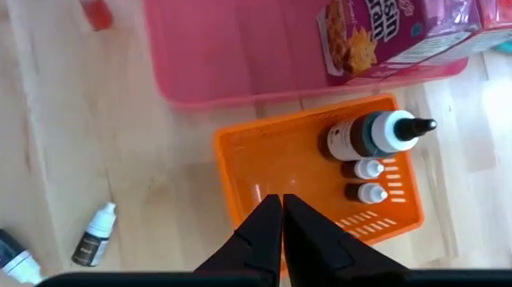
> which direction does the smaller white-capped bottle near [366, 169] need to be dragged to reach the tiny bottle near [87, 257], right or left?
left
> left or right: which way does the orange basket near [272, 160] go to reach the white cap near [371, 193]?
right
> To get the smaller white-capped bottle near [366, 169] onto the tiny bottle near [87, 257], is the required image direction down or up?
down
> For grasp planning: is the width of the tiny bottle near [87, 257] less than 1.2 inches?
yes
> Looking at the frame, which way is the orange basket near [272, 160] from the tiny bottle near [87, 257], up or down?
up
